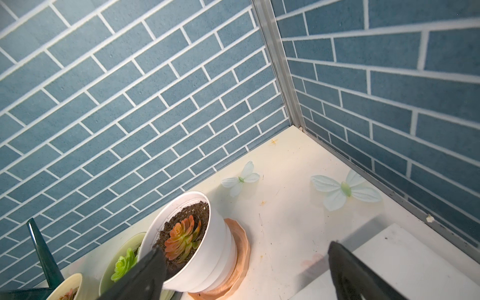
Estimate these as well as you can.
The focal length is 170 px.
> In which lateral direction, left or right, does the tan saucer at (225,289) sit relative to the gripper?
Left, I think.
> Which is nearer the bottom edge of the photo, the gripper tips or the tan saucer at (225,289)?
The tan saucer at (225,289) is nearer the bottom of the photo than the gripper tips.
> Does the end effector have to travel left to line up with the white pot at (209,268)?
Yes.
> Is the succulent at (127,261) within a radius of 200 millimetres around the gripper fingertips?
No.
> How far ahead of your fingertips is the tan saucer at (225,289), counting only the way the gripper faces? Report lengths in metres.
0.095 metres.
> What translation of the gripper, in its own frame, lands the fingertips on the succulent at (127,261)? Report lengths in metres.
In the end effector's own frame, reaching the succulent at (127,261) takes a move of 0.200 metres to the left, 0.194 metres down and 0.119 metres forward.
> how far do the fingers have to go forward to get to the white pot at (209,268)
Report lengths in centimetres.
I'd say 8.0 centimetres.
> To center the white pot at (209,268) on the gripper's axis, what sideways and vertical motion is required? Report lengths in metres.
The in-plane displacement from the gripper axis to the white pot at (209,268) amounts to 0.047 metres to the left and 0.144 metres down.
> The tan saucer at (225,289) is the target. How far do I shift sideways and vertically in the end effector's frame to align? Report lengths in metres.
Move the gripper 0.029 metres to the left and 0.221 metres down.
